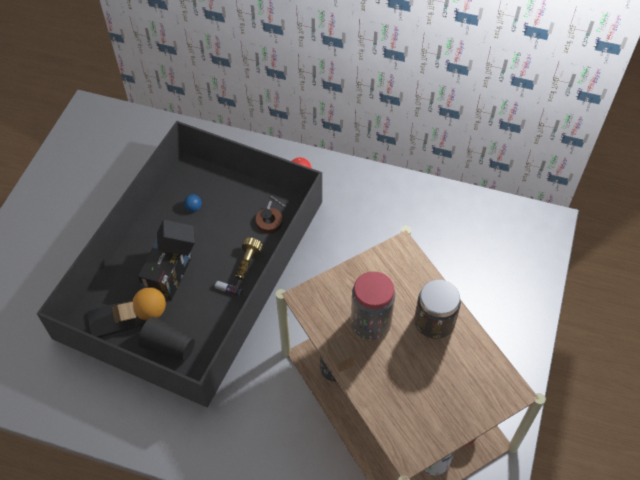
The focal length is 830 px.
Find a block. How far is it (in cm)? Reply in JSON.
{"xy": [175, 237], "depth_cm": 185.3}
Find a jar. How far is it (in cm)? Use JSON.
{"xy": [372, 305], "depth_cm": 147.6}
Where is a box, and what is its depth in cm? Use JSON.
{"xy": [163, 271], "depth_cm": 188.5}
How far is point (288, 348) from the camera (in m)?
1.83
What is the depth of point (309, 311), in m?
1.62
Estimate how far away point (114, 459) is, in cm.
172.8
